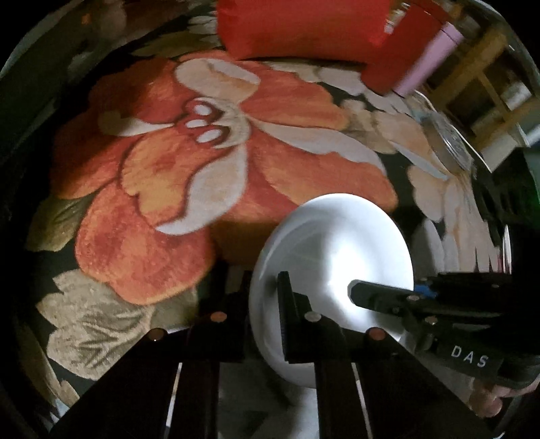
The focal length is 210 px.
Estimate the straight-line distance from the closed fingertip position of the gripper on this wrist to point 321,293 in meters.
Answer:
0.040

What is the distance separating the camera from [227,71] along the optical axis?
0.199 metres

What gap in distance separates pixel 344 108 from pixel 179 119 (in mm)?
199

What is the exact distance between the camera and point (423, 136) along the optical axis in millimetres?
275

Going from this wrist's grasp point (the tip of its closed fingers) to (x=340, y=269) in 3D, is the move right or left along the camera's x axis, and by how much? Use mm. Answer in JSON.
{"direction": "right", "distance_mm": 50}

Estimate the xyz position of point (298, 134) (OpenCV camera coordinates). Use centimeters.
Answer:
(2.9, -8.9, 19.1)

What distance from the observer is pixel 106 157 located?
0.451ft

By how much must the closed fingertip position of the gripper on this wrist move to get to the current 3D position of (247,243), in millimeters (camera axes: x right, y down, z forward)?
(-15, -21, 19)

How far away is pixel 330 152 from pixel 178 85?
0.598 feet

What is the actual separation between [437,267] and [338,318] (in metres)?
0.175

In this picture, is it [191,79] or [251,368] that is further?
[191,79]

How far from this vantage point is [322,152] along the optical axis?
19.2cm

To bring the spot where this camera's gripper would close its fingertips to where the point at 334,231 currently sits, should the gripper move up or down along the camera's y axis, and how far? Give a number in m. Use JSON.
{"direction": "up", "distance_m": 0.031}

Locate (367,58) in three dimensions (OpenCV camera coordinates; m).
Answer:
(0.167, -0.281, 0.237)

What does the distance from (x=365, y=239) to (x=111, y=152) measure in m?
0.220

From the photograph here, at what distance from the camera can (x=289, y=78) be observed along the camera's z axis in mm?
219

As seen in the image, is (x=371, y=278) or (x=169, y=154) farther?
(x=169, y=154)

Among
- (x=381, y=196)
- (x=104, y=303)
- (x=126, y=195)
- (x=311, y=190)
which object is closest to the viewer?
(x=104, y=303)

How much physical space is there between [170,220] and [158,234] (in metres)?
0.013

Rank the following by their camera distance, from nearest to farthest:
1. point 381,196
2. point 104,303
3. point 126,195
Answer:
1. point 104,303
2. point 126,195
3. point 381,196

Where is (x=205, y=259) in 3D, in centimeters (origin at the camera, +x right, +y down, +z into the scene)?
(-4.5, 2.4, 13.9)

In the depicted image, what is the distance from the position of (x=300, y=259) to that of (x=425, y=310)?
0.085m

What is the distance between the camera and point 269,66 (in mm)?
220

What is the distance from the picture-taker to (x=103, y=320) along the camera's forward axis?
4.13 inches

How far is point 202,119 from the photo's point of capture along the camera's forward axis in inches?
6.71

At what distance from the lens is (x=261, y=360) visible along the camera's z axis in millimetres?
127

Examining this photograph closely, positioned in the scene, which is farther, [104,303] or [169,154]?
[169,154]
